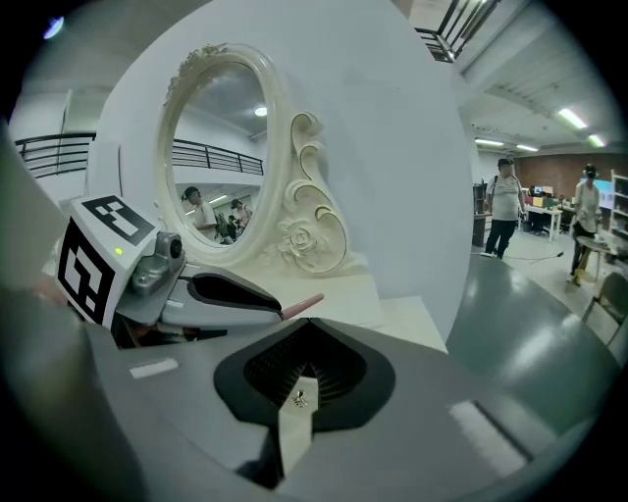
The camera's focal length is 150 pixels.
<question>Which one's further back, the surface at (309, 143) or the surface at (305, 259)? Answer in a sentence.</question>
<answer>The surface at (305, 259) is farther.</answer>
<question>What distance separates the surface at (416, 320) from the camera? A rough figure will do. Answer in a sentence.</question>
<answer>It's about 0.25 meters away.</answer>
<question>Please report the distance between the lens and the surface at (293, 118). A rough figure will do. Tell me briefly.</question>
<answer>Looks like 0.21 meters.</answer>
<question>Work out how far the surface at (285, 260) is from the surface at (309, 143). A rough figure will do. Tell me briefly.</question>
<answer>Straight line: 0.24 meters.</answer>
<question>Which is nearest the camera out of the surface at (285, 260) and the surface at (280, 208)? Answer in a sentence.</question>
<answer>The surface at (280, 208) is closer to the camera.</answer>
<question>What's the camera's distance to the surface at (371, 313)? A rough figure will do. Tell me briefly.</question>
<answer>About 0.19 meters from the camera.</answer>
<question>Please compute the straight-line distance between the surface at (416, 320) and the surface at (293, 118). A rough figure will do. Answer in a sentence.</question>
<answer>It's about 0.46 meters.</answer>
